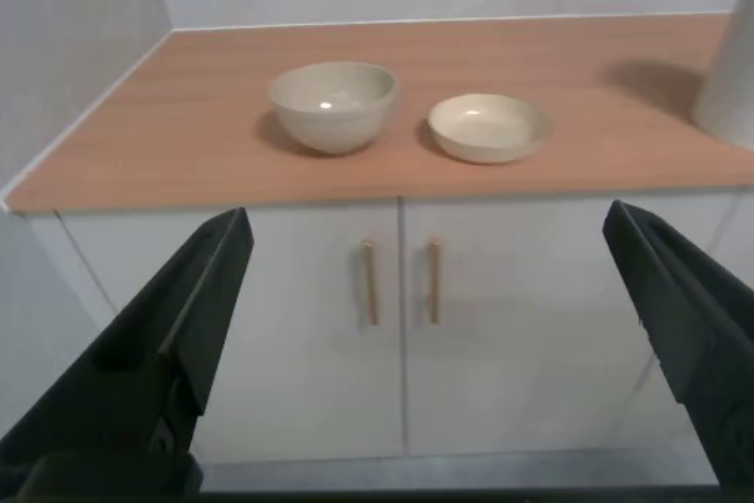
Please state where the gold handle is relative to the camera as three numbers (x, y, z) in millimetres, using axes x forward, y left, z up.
[552, 30, -1]

